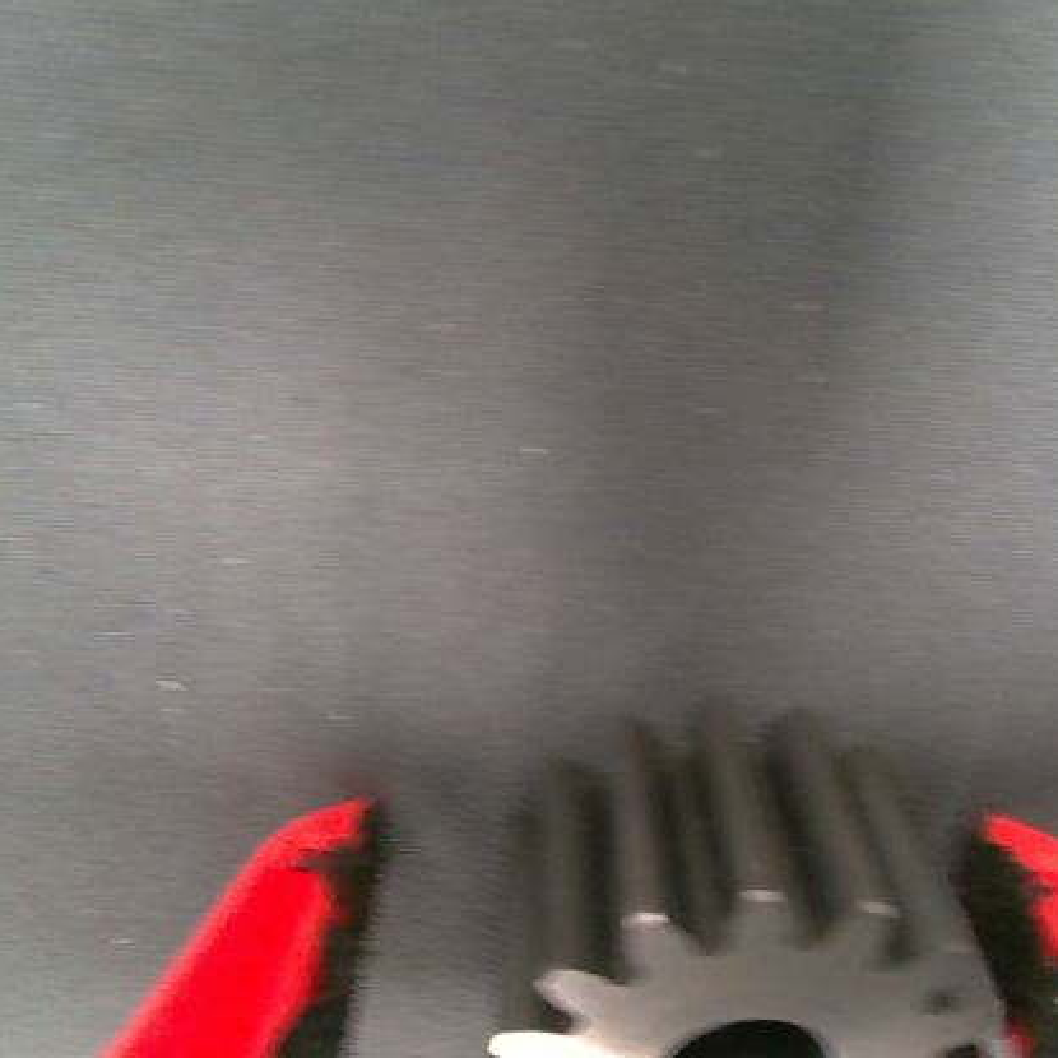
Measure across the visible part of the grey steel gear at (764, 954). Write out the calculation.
True size ≈ 3.6 cm
Edges: (511, 954), (977, 954)
Size in the image = 977 - 511 = 466 px
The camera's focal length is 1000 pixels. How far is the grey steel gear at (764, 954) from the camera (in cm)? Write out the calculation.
Depth = focal length * true size / size in the image = 1000 * 3.6 / 466 = 7.7 cm
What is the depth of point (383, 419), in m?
0.081
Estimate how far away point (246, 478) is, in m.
0.083
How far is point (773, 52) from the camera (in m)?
0.070
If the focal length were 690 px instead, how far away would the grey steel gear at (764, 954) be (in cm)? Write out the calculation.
Depth = focal length * true size / size in the image = 690 * 3.6 / 466 = 5.3 cm
